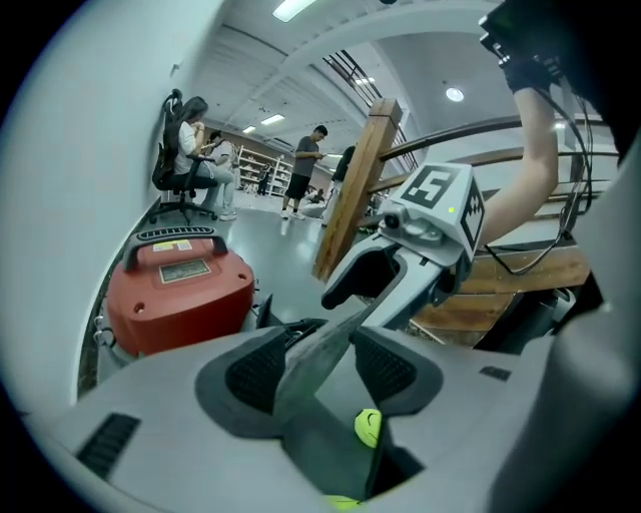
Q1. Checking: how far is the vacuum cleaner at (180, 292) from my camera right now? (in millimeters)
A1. Somewhere near 121 millimeters.

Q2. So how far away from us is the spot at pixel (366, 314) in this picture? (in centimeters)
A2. It's 12.0 centimeters away.

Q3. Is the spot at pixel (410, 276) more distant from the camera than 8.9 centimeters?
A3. yes

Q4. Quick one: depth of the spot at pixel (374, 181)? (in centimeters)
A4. Estimated at 83.1 centimeters.

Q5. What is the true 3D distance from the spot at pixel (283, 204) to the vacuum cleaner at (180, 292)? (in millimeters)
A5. Around 2531 millimeters, point to point.

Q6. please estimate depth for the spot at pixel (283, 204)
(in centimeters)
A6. Approximately 244.5 centimeters.

